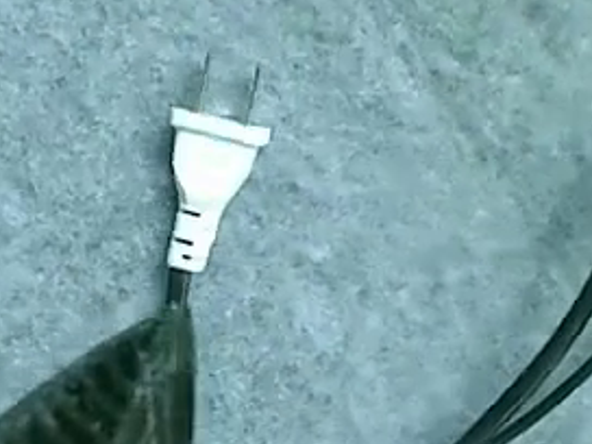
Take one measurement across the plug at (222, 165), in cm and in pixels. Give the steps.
Physical size ≈ 2.0 cm
Edges: (172, 165), (250, 166)
Apparent size = sqrt((250 - 172)^2 + (166 - 165)^2) = 78 px
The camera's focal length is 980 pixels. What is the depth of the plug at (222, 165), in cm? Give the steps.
Distance from the camera = focal length * physical size / apparent size = 980 * 2.0 / 78 = 25.1 cm
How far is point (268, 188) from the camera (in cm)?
25.9
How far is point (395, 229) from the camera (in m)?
0.260
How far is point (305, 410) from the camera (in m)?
0.261
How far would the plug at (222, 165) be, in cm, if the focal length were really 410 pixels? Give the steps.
Distance from the camera = focal length * physical size / apparent size = 410 * 2.0 / 78 = 10.5 cm
